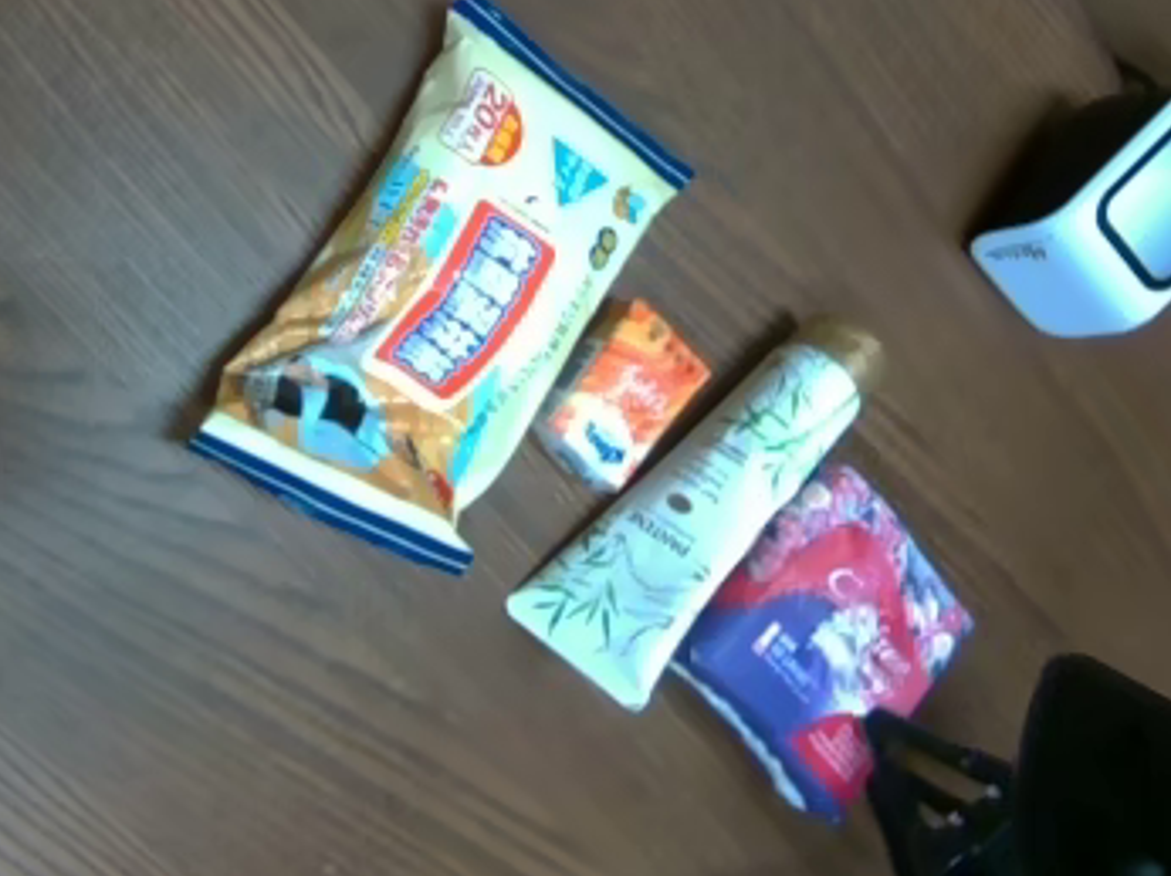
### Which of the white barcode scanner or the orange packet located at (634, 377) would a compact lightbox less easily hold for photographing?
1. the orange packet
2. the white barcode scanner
2

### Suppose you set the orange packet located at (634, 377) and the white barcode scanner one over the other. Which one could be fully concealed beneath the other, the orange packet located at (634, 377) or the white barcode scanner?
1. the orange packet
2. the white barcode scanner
1

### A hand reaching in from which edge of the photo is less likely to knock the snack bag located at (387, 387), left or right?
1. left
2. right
2

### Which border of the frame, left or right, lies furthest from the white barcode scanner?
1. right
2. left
2

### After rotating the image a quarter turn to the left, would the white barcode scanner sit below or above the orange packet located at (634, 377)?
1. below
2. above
2

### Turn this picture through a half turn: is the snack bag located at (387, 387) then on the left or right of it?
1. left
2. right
2

